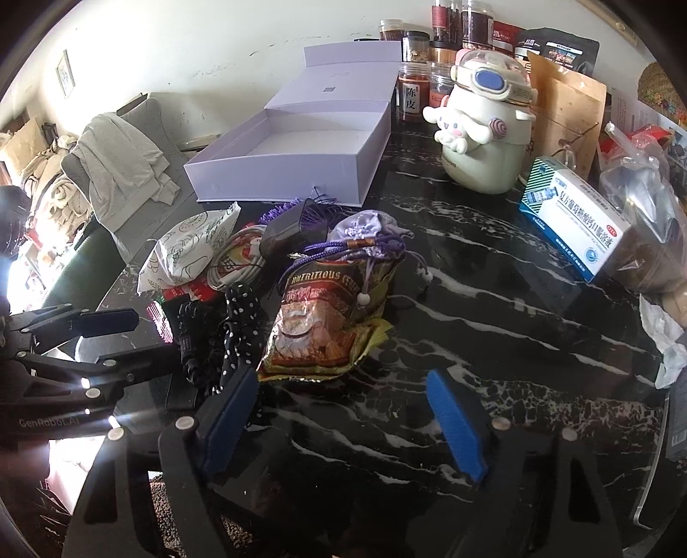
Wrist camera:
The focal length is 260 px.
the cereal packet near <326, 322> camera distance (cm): 13.3
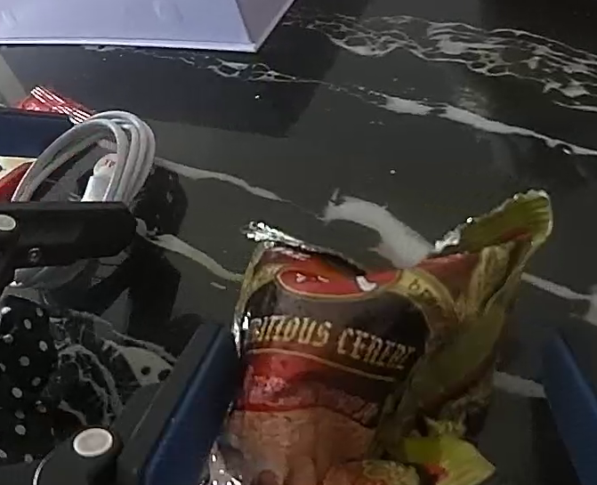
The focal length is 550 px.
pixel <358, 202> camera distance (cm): 17.4
